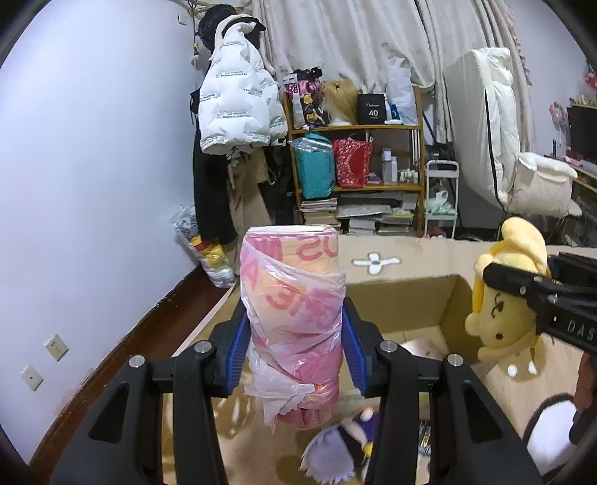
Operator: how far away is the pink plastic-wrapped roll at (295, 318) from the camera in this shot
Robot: ~9.9 cm.
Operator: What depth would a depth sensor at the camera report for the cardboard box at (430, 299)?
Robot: ~28.7 cm.
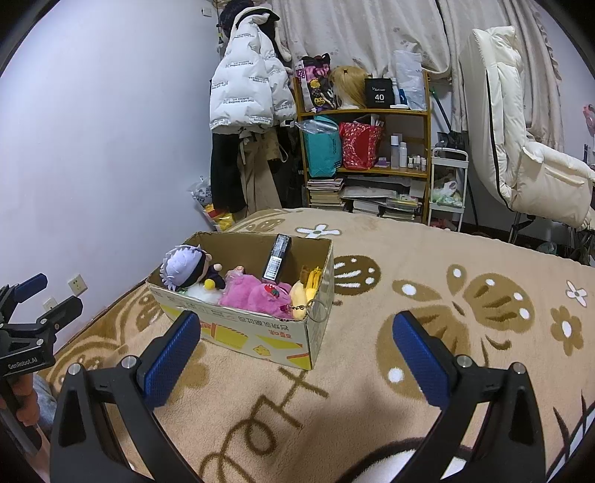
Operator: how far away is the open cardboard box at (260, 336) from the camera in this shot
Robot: ~24.7 cm.
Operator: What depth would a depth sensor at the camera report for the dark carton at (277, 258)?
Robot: ~29.2 cm.
